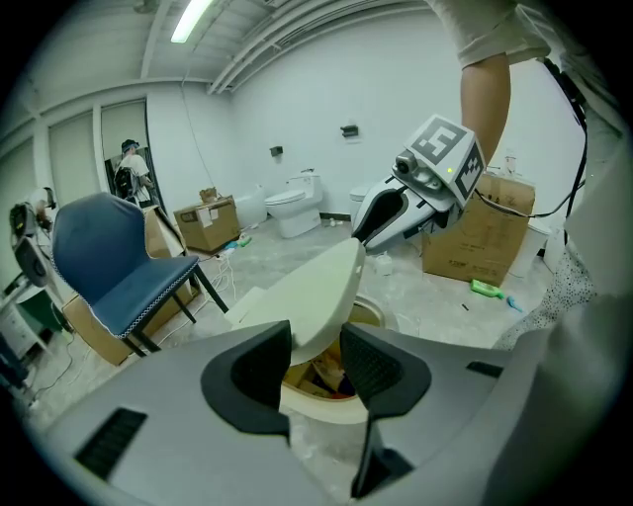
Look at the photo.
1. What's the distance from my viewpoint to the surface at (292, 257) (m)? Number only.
1.283
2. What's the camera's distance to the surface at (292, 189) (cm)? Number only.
180.7
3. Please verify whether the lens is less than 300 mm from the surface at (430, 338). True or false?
False.
